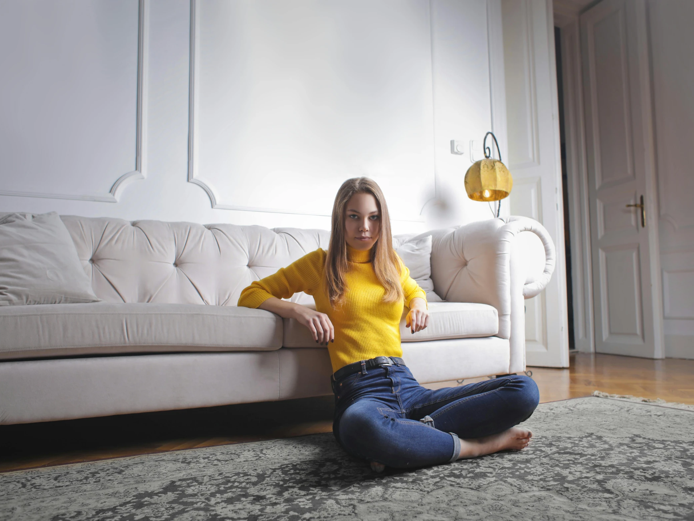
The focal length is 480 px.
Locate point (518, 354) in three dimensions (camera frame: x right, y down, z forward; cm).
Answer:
(67, 37, 185)

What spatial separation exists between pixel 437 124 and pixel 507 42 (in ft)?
3.15

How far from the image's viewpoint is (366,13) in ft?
9.45

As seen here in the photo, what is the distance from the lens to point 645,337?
3.26m

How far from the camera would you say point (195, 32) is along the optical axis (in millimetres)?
2360

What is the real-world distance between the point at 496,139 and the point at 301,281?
241 centimetres

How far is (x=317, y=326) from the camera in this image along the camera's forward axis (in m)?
1.19

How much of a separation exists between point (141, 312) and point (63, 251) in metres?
0.47

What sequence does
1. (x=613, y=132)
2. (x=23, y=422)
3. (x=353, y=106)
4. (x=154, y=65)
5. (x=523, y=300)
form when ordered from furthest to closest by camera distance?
(x=613, y=132) > (x=353, y=106) > (x=154, y=65) > (x=523, y=300) > (x=23, y=422)

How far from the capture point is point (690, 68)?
124 inches

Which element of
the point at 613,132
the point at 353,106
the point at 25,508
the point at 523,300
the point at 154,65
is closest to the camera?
the point at 25,508

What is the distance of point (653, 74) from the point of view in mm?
3383

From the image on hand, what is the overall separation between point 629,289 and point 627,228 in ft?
1.47

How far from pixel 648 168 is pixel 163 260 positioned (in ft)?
10.5

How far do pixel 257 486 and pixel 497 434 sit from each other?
52cm

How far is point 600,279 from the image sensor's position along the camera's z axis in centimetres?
365

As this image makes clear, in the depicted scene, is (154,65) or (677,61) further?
(677,61)

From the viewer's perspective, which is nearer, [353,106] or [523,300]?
[523,300]

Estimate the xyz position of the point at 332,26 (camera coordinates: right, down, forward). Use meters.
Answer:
(-0.08, -1.34, 2.76)

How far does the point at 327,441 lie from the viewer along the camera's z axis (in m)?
1.23

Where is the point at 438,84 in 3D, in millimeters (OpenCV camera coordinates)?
(595, -1145, 3103)

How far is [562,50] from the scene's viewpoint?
4008 millimetres

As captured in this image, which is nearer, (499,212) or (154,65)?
(154,65)
